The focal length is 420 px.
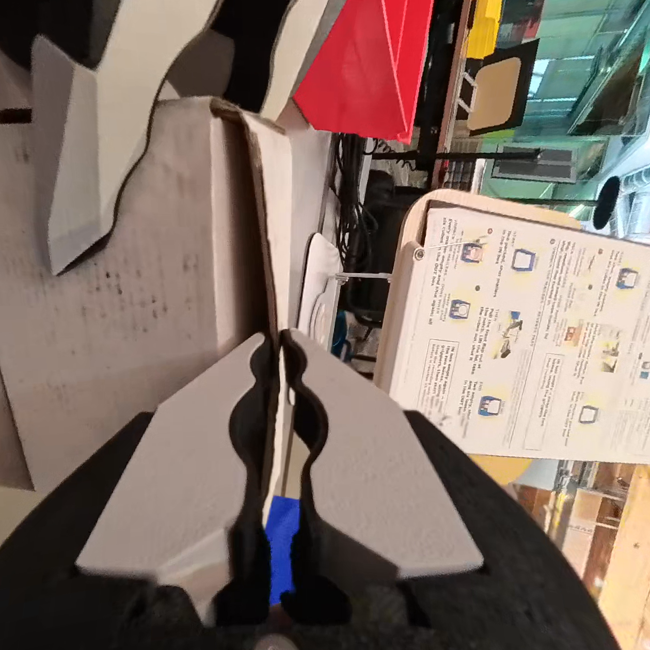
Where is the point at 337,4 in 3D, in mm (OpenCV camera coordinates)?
(2, -106, 156)

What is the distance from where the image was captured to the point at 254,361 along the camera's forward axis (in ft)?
0.37

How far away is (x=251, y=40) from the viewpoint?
0.14 m

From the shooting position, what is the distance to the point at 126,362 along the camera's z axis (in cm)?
13.1

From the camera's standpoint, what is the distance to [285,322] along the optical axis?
0.504 ft

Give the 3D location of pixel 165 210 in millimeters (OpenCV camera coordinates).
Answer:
(-45, -31, 115)

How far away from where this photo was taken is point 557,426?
565 mm

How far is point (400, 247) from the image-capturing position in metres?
0.49

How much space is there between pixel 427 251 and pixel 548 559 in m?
0.44

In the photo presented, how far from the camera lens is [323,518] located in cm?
6.8

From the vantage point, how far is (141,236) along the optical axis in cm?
11.9

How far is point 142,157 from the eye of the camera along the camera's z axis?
0.11 meters

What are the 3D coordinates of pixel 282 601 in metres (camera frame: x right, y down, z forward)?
(-0.032, 0.197, 0.272)
